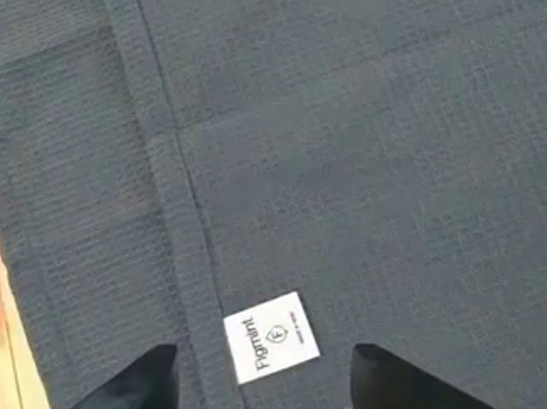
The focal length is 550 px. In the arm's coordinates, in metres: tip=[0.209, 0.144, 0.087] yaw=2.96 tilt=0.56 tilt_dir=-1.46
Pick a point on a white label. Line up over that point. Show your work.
White label: at (273, 337)
Going straight down, the gripper lands at: (295, 367)
Error right in the picture ~ -0.008 m
Error up in the picture ~ 0.012 m
Picture right, in the arm's axes = (cos(yaw), sin(yaw)) = (cos(2.96), sin(2.96)) = (-0.984, 0.181)
Picture up, in the arm's axes = (-sin(yaw), cos(yaw)) = (-0.181, -0.984)
Move = error right * picture right + error up * picture up = -0.008 * (-0.984, 0.181) + 0.012 * (-0.181, -0.984) = (0.006, -0.013) m
Target = tip + move = (0.209, 0.144) + (0.006, -0.013) = (0.215, 0.131) m
Distance to move = sqrt(0.006**2 + (-0.013)**2) = 0.014 m
Lined up before the move (within 0.02 m)? 0.014 < 0.02, so yes
